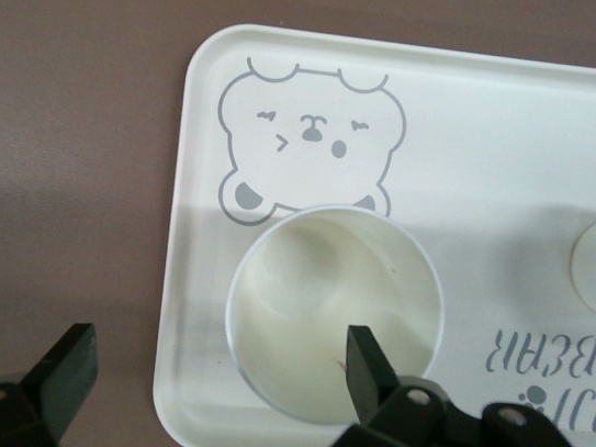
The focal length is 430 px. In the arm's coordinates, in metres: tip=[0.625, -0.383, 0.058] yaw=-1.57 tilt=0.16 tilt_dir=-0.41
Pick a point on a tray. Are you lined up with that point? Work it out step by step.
Tray: at (470, 147)
Going straight down, the gripper lands at: (221, 312)
Error right in the picture ≈ 0.140 m
Error up in the picture ≈ 0.087 m
Picture right, in the arm's axes = (cos(yaw), sin(yaw)) = (cos(-1.57), sin(-1.57)) = (0.001, -1.000)
Picture up, in the arm's axes = (-sin(yaw), cos(yaw)) = (1.000, 0.001)
Move = error right * picture right + error up * picture up = 0.140 * (0.001, -1.000) + 0.087 * (1.000, 0.001) = (0.087, -0.140) m
Goal = tip + move = (0.625, -0.383) + (0.087, -0.140) = (0.712, -0.523) m
Length of the move = sqrt(0.087^2 + (-0.140)^2) = 0.165 m
Lined up (within 0.02 m)? 0.165 >= 0.02, so no
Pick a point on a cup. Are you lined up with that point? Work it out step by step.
Cup: at (330, 268)
Going straight down, the gripper lands at: (221, 312)
Error right in the picture ≈ 0.059 m
Error up in the picture ≈ 0.022 m
Picture right, in the arm's axes = (cos(yaw), sin(yaw)) = (cos(-1.57), sin(-1.57)) = (0.001, -1.000)
Picture up, in the arm's axes = (-sin(yaw), cos(yaw)) = (1.000, 0.001)
Move = error right * picture right + error up * picture up = 0.059 * (0.001, -1.000) + 0.022 * (1.000, 0.001) = (0.022, -0.059) m
Goal = tip + move = (0.625, -0.383) + (0.022, -0.059) = (0.647, -0.442) m
Length of the move = sqrt(0.022^2 + (-0.059)^2) = 0.063 m
Lined up (within 0.02 m)? 0.063 >= 0.02, so no
